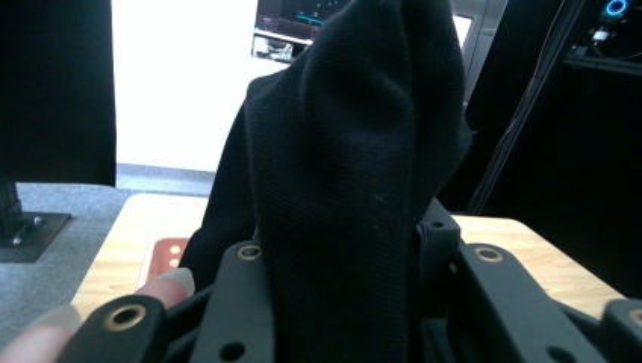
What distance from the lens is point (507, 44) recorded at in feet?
4.79

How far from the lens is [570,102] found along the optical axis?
4.487 feet

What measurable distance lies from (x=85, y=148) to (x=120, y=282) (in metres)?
1.11

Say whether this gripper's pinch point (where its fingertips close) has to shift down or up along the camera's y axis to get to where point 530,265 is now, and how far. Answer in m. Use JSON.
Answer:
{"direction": "down", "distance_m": 0.142}

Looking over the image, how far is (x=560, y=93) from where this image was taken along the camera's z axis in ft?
4.61

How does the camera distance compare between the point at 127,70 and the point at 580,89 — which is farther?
the point at 127,70

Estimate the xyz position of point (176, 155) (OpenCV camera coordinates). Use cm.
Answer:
(-82.9, -15.3, 188.0)

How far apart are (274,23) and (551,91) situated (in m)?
1.37

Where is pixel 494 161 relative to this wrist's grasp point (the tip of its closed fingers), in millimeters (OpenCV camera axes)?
(864, -111, 1535)

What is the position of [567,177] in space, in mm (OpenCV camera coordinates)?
(1031, -17, 1365)

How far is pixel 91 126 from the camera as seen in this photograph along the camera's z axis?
3.916 ft

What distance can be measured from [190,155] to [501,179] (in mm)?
1687

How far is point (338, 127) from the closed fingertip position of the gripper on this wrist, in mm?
60

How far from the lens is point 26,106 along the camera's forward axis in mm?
1084

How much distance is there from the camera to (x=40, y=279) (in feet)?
3.49

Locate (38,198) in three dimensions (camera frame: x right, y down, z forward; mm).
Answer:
(-1225, 75, 1413)

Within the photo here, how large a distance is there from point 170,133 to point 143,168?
0.26m

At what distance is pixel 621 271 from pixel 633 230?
15.0 centimetres

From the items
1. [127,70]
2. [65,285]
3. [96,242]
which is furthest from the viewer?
[127,70]

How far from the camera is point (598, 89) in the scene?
1.26 meters

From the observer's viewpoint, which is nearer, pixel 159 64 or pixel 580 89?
pixel 580 89

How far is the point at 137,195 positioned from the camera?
512 millimetres

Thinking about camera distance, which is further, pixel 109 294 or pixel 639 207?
pixel 639 207

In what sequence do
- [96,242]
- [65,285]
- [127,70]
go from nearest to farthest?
[65,285] < [96,242] < [127,70]

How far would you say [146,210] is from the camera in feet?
1.58

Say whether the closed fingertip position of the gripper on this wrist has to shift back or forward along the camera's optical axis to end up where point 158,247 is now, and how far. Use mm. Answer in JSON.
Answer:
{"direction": "forward", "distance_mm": 199}

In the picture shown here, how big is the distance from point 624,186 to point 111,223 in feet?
6.56
